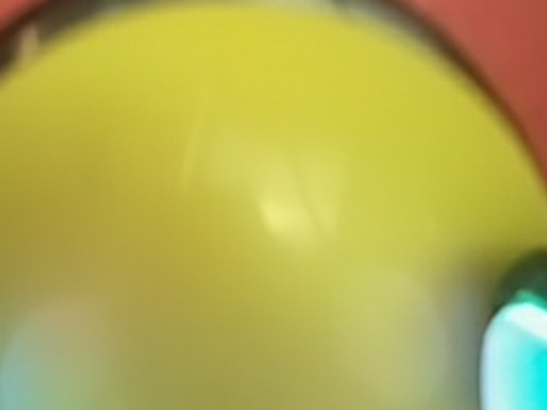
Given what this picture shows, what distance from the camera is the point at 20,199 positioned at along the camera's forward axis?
2.55 inches

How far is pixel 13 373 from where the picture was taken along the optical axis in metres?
0.067

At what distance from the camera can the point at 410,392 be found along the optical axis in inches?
2.85

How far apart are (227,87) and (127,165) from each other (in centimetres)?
1.2

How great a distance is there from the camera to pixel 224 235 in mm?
67

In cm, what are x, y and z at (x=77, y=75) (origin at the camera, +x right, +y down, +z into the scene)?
(-1.9, -1.2, 6.4)

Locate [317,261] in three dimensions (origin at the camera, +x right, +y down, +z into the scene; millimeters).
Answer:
(4, 5, 69)

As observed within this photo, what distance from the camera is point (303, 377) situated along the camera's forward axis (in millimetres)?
70

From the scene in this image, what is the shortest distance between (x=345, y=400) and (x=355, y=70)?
0.106 feet

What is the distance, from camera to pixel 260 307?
0.069m

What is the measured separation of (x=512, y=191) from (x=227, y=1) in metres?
0.034

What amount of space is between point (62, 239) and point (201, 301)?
1.4cm

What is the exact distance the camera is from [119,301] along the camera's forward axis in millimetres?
67

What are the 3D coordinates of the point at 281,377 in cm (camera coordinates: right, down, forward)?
(0.1, 1.7, 7.0)

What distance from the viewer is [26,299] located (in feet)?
0.217

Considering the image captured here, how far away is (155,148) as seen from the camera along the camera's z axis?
66 millimetres
